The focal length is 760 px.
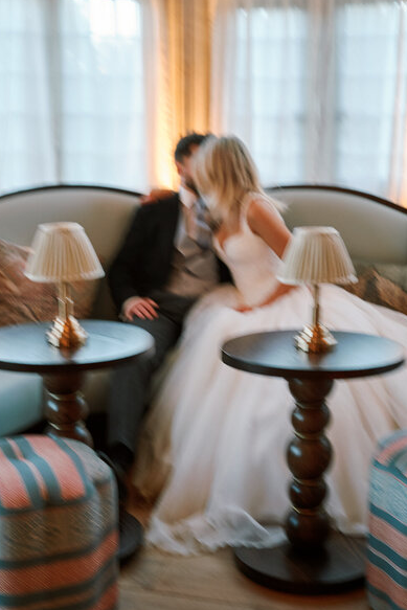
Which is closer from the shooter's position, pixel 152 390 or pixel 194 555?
pixel 194 555

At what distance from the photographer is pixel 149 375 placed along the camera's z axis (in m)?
2.65

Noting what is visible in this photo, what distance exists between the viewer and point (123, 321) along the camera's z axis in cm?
296

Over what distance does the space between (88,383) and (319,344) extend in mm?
991

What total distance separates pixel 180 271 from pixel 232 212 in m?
0.43

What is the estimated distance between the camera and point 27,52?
12.2 ft

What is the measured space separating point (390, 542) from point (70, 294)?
168 cm

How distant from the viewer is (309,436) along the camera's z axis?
82.0 inches

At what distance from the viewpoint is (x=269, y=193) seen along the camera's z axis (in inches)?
131

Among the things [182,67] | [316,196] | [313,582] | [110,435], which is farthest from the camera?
[182,67]

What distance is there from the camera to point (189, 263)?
3.10 m

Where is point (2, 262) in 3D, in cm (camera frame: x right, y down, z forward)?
(-77, -16, 291)

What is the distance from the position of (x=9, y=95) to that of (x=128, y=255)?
1.20 metres

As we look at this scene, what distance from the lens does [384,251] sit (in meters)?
3.16

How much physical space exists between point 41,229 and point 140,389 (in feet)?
2.32

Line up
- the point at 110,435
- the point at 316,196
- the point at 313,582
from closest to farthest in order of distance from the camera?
the point at 313,582
the point at 110,435
the point at 316,196

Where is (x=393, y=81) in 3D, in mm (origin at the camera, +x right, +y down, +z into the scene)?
(910, -1070, 3652)

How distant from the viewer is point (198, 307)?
9.64ft

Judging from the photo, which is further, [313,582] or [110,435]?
[110,435]

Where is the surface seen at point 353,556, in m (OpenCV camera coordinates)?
(0.42, 0.70, 2.12)

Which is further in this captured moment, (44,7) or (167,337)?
(44,7)

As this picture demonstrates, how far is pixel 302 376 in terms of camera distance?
1.88m

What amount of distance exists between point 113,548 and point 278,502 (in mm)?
658
